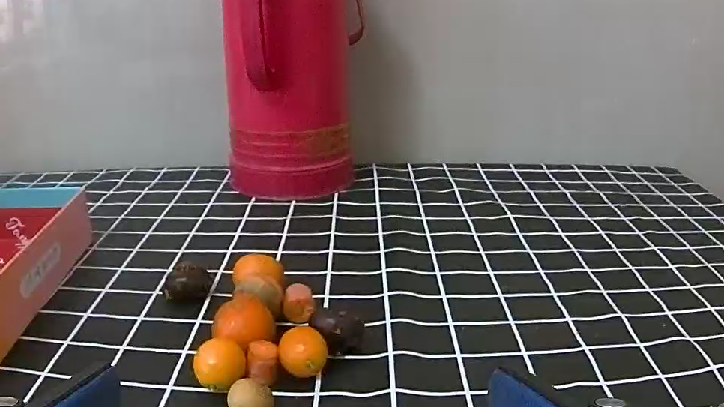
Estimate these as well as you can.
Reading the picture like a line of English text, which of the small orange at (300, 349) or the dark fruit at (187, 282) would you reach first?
the dark fruit
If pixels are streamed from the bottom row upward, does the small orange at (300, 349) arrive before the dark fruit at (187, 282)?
yes
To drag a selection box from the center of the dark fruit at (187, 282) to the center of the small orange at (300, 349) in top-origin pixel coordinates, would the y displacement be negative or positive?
positive
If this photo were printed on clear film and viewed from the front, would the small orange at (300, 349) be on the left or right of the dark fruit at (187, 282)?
right
